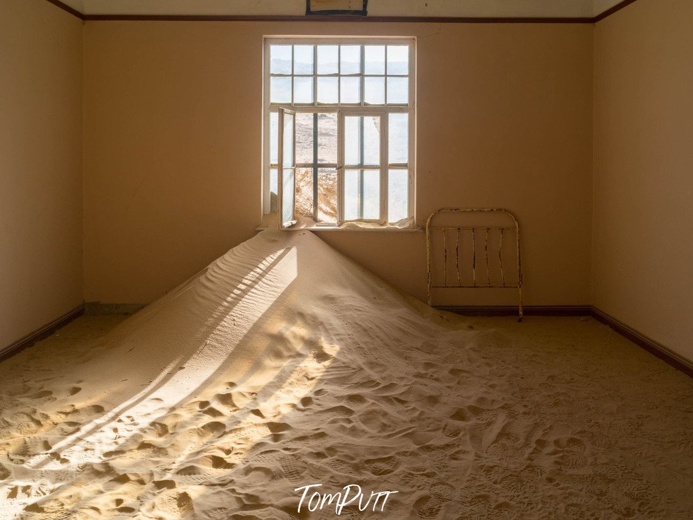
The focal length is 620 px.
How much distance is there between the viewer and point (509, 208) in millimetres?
6062

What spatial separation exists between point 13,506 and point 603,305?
5.04m

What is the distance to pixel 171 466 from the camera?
9.40 ft

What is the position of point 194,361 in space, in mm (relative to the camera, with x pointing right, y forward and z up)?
(-1016, 4172, -676)

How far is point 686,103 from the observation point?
14.2 ft

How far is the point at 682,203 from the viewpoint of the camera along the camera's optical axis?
439 cm

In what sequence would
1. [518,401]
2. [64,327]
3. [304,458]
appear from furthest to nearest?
1. [64,327]
2. [518,401]
3. [304,458]

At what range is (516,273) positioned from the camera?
610 cm

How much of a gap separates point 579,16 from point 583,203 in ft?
5.77

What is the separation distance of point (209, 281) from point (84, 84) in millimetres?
2512

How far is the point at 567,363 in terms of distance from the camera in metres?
4.55

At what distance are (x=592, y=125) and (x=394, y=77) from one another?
6.45 feet

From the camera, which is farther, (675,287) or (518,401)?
(675,287)

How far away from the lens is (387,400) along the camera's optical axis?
12.0ft

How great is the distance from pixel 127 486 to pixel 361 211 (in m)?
4.03

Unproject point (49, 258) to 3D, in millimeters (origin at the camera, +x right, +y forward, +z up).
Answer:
(-2562, 5383, 9)

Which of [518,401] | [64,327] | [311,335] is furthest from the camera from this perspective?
[64,327]

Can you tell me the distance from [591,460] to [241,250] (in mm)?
3469

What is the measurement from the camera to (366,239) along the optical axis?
611 cm

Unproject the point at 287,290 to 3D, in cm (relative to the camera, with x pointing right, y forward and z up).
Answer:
(-46, 496, -25)

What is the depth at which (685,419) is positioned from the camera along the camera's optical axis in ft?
11.4

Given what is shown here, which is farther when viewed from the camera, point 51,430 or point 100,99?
point 100,99

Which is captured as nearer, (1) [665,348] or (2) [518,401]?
(2) [518,401]
